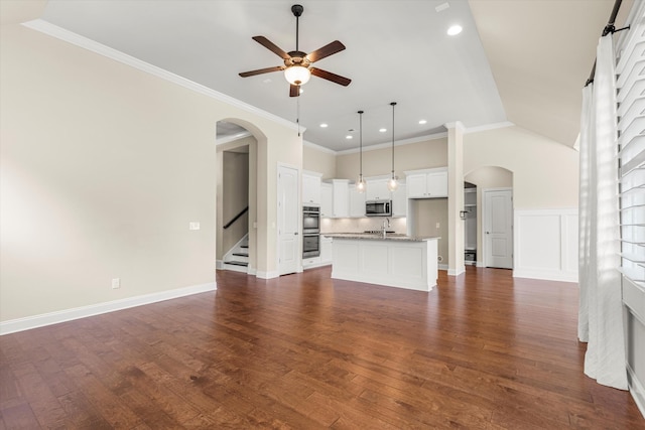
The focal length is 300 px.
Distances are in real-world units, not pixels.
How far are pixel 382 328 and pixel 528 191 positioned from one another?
209 inches

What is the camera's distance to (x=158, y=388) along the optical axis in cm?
222

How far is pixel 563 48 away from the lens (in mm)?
3061

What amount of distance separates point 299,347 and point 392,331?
110 centimetres

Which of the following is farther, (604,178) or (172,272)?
(172,272)

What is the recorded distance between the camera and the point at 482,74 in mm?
4625

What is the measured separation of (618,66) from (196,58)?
182 inches

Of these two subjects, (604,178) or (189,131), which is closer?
(604,178)

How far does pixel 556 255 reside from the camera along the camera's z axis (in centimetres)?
635

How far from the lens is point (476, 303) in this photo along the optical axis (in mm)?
4527

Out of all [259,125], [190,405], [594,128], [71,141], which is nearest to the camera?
[190,405]

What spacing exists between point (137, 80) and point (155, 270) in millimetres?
2844

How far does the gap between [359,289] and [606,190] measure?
3835 mm

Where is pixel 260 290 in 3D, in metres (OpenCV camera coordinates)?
(-1.11, 1.36, 5.39)

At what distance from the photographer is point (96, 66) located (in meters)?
4.02

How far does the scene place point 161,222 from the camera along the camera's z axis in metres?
4.67

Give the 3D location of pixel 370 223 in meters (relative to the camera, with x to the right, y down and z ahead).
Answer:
(1.46, 0.25, 9.15)

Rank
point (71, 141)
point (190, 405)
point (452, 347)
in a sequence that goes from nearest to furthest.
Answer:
point (190, 405), point (452, 347), point (71, 141)

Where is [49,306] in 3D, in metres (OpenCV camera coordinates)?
(-3.28, 1.10, 3.61)

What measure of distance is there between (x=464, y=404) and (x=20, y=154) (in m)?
4.99

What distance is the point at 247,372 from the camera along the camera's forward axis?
2467 mm

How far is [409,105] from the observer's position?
19.5 ft

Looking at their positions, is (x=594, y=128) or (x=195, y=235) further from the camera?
(x=195, y=235)
